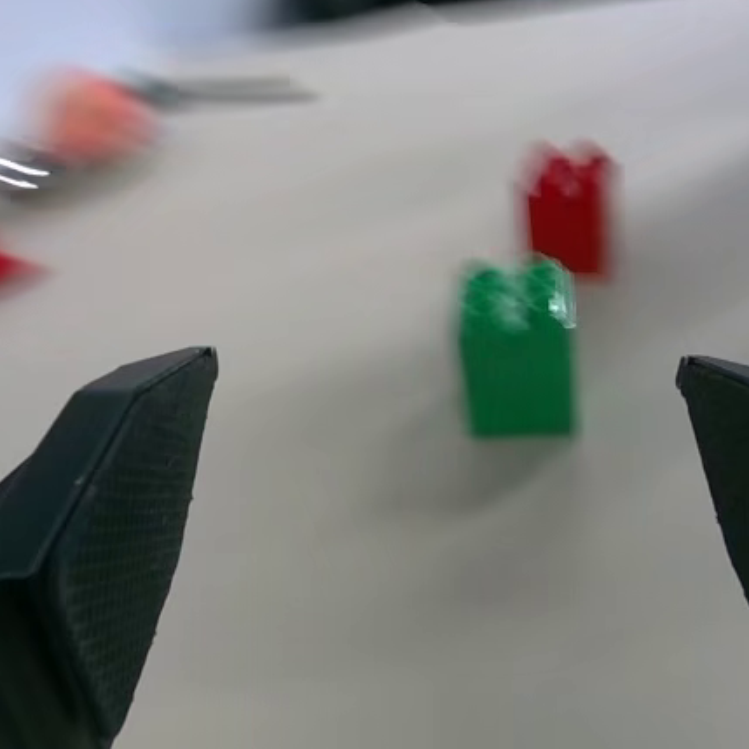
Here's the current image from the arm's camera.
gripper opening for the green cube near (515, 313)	32 millimeters
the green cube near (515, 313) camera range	200 millimeters
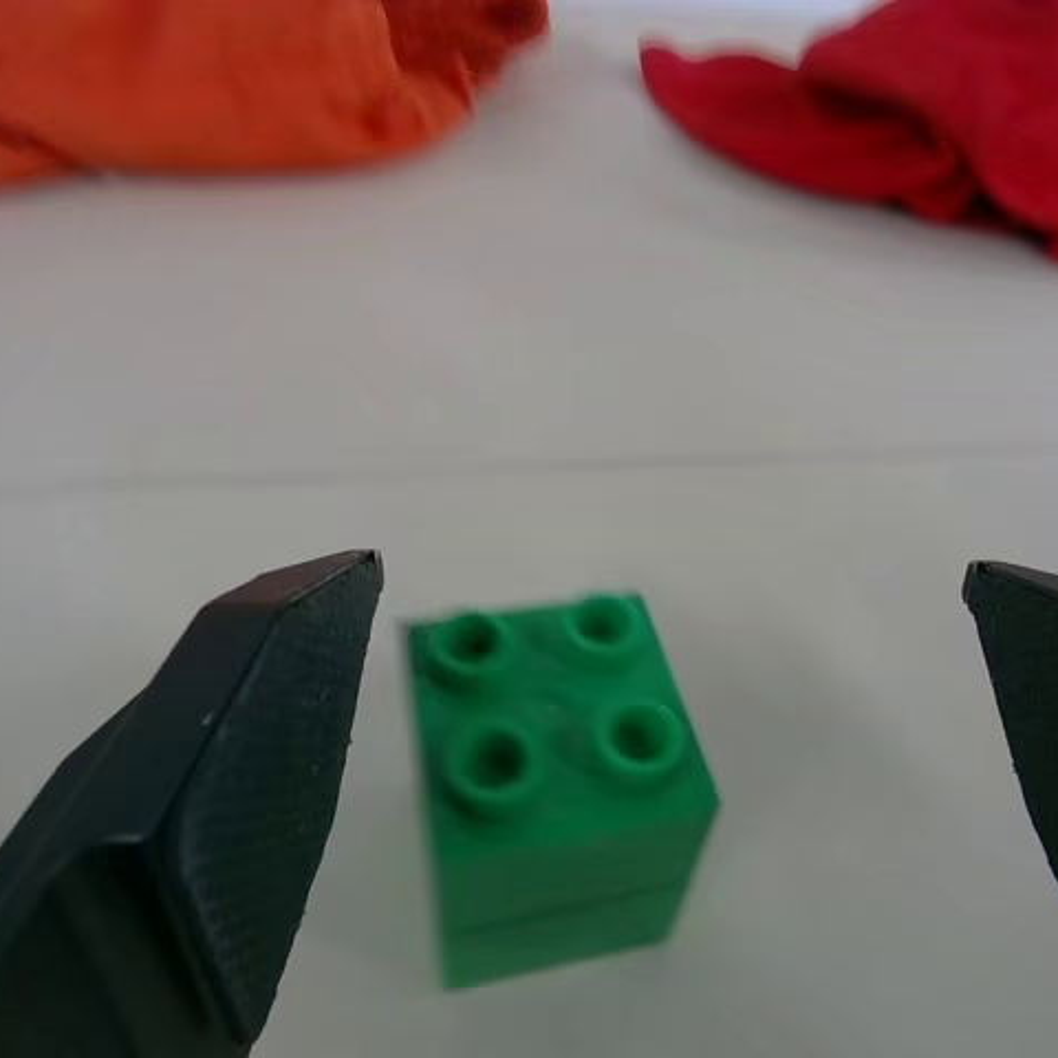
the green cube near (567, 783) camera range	98 millimeters
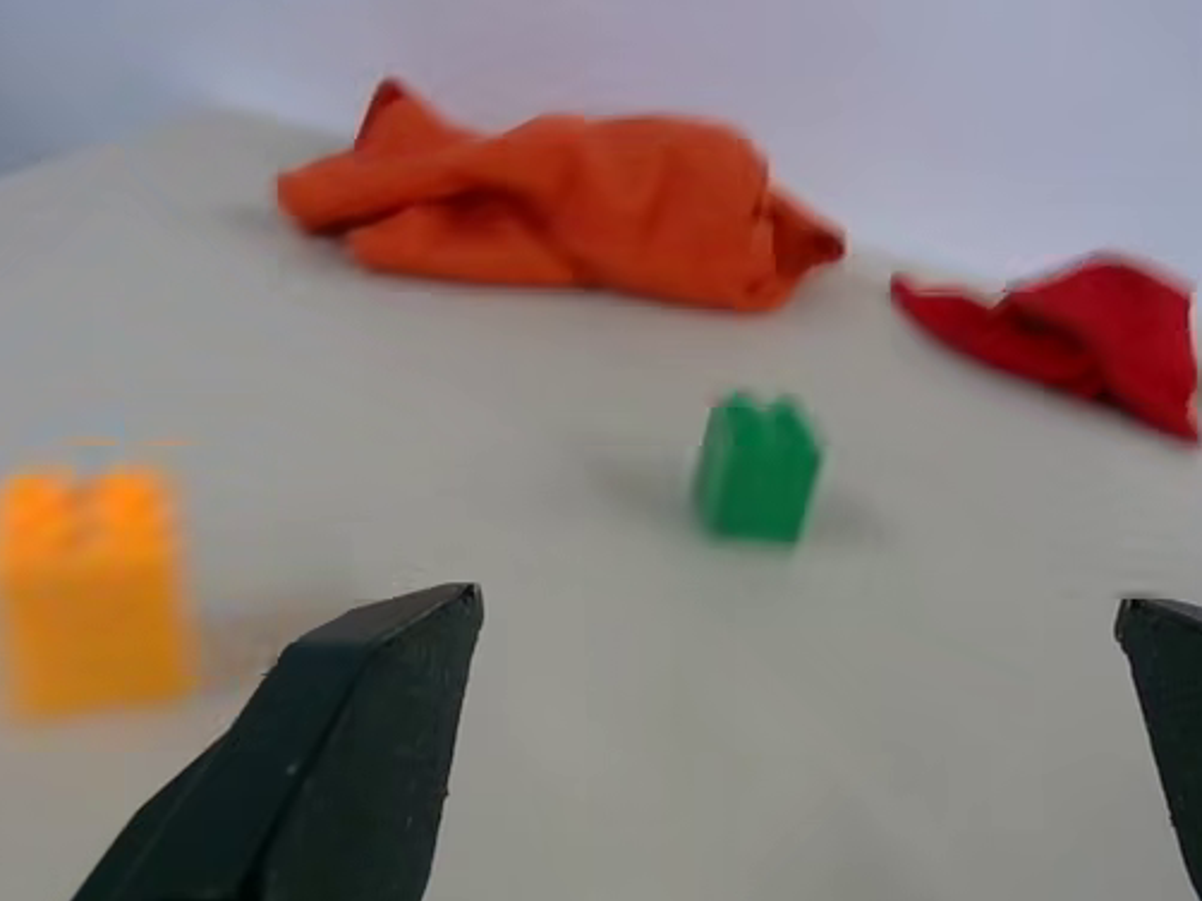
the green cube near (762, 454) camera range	293 millimeters
